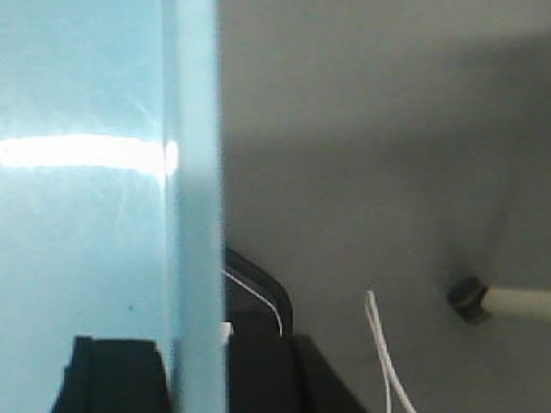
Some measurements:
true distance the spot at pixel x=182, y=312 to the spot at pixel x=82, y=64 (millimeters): 74
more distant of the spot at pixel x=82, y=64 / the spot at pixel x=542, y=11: spot at pixel x=542, y=11
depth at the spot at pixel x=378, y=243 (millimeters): 1023
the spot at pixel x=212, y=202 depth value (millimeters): 121
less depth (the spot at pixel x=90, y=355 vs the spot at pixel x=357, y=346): spot at pixel x=90, y=355
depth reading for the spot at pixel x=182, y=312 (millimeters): 114
